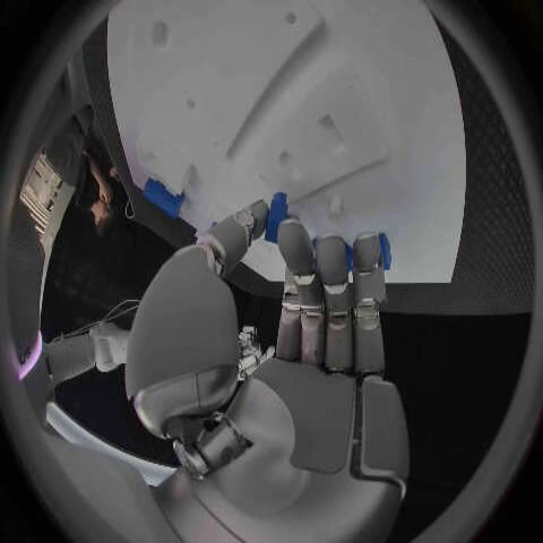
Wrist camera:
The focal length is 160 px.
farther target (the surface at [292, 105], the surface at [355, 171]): surface at [355, 171]
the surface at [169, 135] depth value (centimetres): 10.8
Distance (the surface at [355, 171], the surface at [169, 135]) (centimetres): 17.0
